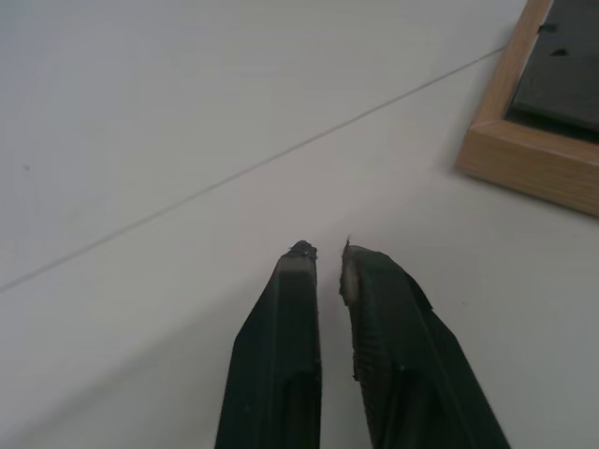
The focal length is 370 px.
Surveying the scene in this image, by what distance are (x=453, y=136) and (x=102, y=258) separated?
0.149m

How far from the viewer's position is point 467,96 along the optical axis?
0.562ft

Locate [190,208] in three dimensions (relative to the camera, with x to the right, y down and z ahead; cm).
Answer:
(-4.3, -0.7, 14.5)

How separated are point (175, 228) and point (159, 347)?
4.8 centimetres

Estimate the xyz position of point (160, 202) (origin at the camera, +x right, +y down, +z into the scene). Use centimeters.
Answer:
(-5.6, -0.9, 14.9)

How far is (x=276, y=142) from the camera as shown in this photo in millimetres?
161

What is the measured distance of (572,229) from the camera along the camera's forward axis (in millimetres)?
127

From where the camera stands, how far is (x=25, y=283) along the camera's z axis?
0.132 metres

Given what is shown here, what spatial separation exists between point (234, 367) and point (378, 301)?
29 mm

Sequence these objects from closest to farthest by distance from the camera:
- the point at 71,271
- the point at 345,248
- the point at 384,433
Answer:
1. the point at 384,433
2. the point at 345,248
3. the point at 71,271

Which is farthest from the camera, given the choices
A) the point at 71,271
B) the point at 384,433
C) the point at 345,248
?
the point at 71,271

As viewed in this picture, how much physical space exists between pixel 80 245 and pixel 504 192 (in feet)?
0.534

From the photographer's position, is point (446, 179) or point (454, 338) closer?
point (454, 338)

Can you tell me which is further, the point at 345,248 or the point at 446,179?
the point at 446,179

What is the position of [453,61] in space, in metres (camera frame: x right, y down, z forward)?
(0.079, -0.085, 0.188)

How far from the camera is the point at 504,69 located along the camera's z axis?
0.496ft

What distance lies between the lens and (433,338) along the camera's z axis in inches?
2.55

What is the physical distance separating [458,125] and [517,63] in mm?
34

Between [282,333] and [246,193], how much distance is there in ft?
0.298

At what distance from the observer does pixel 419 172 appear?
147 millimetres

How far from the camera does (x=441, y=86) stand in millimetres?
178

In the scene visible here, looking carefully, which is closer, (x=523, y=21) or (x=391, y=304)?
(x=391, y=304)

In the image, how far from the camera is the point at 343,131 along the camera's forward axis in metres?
0.165
